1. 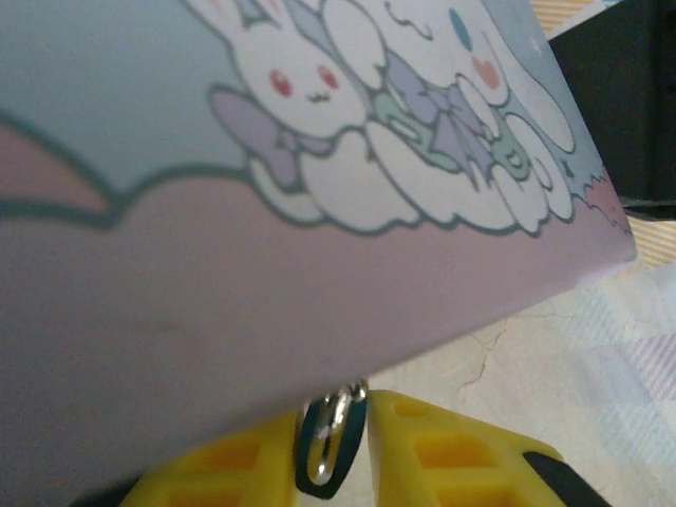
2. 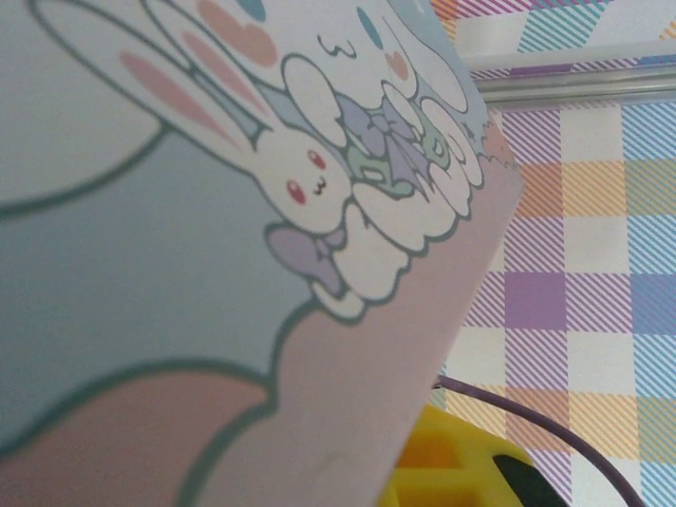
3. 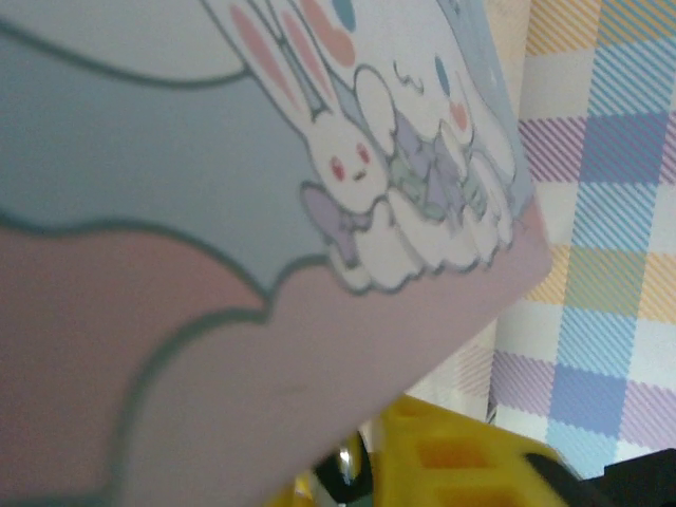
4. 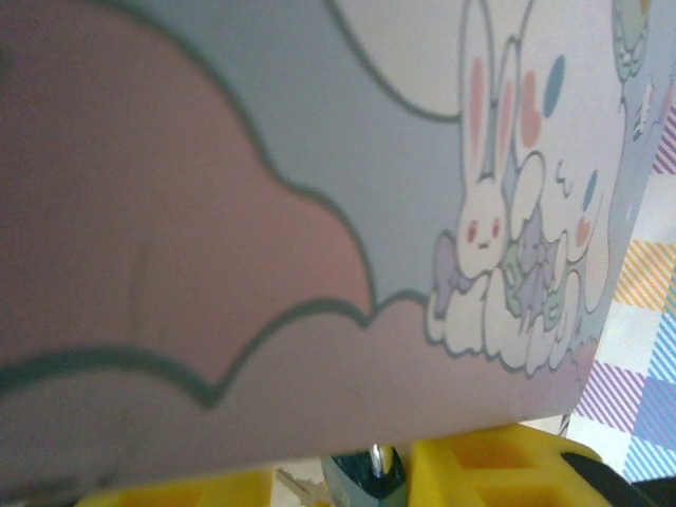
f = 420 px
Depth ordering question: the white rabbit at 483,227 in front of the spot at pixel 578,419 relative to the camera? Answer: yep
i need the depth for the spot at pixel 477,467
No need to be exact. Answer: The camera is 6 centimeters from the spot at pixel 477,467.
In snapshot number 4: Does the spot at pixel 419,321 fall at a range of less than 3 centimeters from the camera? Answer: nope
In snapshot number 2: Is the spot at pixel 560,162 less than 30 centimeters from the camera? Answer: nope
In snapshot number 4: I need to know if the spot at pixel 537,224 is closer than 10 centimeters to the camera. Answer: yep
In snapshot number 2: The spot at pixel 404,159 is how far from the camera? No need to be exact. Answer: 8 centimeters.
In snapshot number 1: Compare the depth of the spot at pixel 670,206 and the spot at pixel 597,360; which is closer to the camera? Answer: the spot at pixel 670,206
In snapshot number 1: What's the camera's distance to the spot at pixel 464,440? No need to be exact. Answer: I'd say 7 centimeters.
